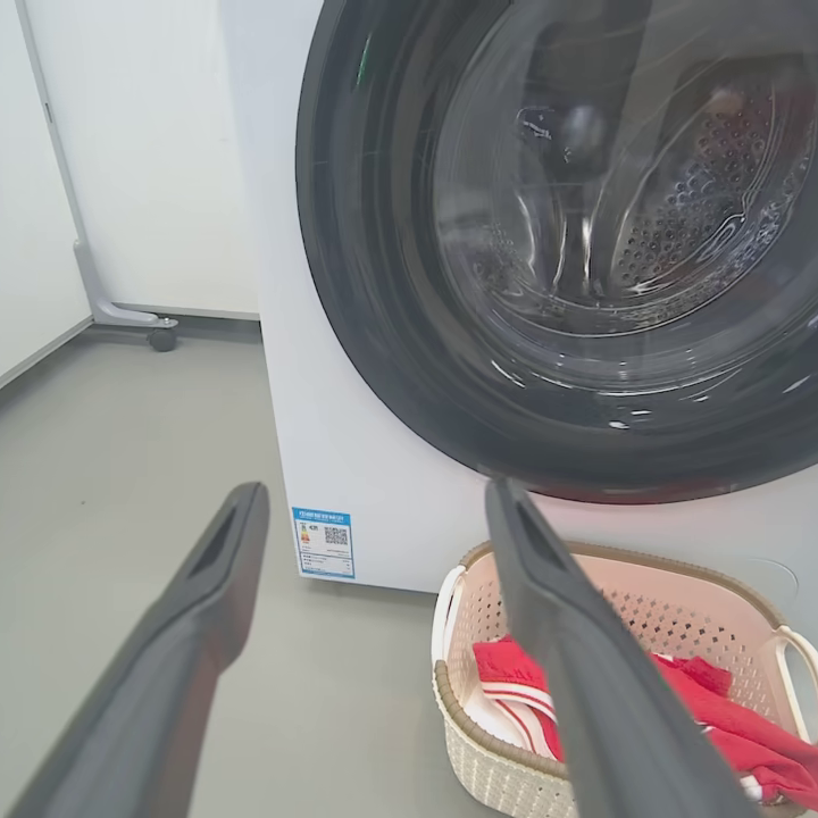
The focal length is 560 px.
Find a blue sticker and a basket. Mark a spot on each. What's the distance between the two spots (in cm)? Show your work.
Blue sticker: pixel (318, 526), depth ≈ 59.2 cm
Basket: pixel (692, 615), depth ≈ 49.8 cm
Difference across the image ≈ 35.0 cm
Depth difference = 59.2 - 49.8 = 9.4 cm
Straight-line distance = sqrt(difference across the image^2 + depth difference^2) = sqrt(35.0^2 + 9.4^2) = 36.2 cm
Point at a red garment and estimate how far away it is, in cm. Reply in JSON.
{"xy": [799, 770], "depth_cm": 32.0}
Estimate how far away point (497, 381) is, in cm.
44.3
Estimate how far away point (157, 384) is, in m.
1.065
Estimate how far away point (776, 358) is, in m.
0.381
